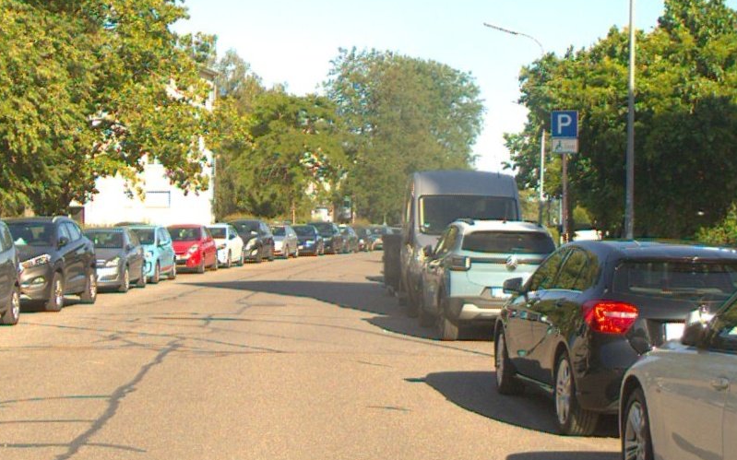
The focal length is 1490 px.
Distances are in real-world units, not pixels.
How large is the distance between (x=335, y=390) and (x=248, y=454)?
390 cm

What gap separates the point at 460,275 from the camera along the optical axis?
20092mm

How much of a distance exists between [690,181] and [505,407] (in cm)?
2337

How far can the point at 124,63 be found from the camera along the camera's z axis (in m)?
65.8

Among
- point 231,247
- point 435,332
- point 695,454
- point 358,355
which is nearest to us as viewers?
point 695,454

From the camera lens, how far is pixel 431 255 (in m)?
22.7

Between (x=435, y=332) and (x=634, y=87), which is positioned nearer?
(x=435, y=332)

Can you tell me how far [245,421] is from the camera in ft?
37.1

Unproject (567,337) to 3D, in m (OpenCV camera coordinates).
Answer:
(1.52, 0.79, 11.66)

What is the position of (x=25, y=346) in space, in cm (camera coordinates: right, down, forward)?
(-422, 137, 1803)

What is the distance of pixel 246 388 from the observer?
44.6 ft

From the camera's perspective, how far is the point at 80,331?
2047 cm

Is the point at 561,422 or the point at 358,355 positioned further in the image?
the point at 358,355

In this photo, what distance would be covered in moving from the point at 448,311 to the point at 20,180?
37631 millimetres

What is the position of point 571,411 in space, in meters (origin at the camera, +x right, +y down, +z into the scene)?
(1.53, 1.31, 11.56)

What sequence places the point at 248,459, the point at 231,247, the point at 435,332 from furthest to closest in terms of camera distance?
the point at 231,247, the point at 435,332, the point at 248,459

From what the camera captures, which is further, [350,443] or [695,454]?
[350,443]

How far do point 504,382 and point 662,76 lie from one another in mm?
19995

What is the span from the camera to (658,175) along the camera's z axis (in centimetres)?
3457

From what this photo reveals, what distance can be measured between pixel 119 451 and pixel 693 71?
26384 mm

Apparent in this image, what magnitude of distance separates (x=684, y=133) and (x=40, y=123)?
90.3ft

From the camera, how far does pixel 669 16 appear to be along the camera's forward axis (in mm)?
35685

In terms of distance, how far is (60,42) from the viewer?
188 ft
